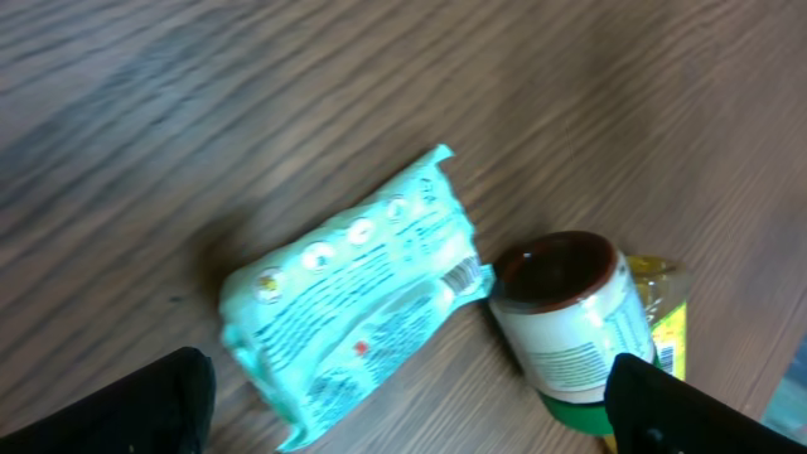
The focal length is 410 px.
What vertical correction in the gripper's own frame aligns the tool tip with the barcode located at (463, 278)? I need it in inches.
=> It's 1.3 in down in the gripper's frame.
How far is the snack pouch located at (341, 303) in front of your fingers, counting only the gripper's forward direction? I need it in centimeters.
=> 6.1 cm from the fingertips.
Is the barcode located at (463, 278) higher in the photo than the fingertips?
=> Yes.
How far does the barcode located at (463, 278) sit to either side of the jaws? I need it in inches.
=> Probably 1.1 in right.
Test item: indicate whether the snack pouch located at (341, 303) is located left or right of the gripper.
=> From what I can see, left.
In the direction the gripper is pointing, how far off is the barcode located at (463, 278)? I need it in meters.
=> Something like 0.092 m.
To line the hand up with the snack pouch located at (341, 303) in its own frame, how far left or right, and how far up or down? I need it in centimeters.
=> It's 2.4 cm left and 2.6 cm down.
